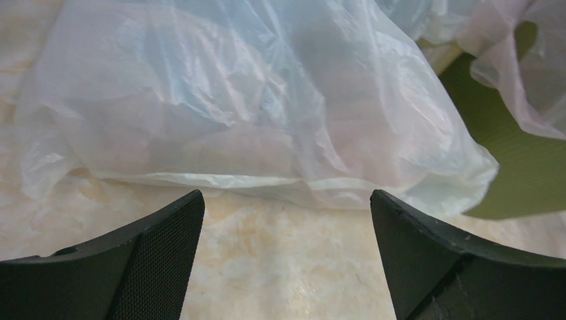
### Checking: how far is the trash bin @ x=514, y=157 from my camera right now?
11.1 in

### How far does the camera sit from the whitish trash bags @ x=253, y=100?
7.0 in

### Is point x=482, y=112 nearer than 20 in to the camera or not? Reply YES or NO.
YES

### What's the camera's distance to point x=445, y=240?
3.3 in

